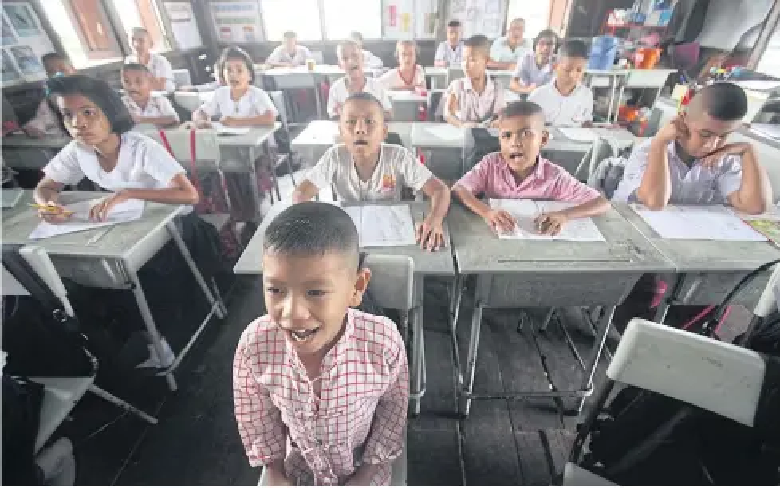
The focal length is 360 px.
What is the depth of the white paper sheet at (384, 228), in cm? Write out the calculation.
Edges: (343, 209), (409, 207)
Real span ≈ 26.8 cm
Span in the image = √((409 − 343)² + (209 − 207)²) = 66 px
Depth = focal length × real span / span in the image = 360 × 26.8 / 66 = 146.2 cm
